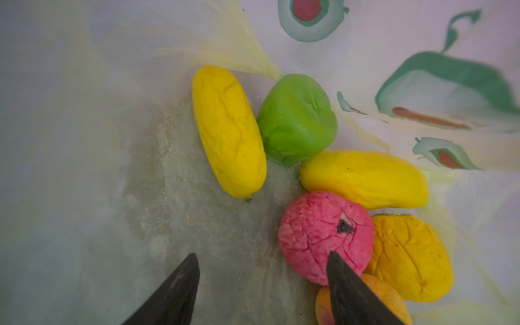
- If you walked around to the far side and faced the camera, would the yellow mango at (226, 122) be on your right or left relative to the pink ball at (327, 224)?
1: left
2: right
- 2
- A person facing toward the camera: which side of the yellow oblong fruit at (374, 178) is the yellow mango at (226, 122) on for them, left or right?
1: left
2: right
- 2
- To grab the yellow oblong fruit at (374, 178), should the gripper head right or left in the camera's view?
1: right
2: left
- 1
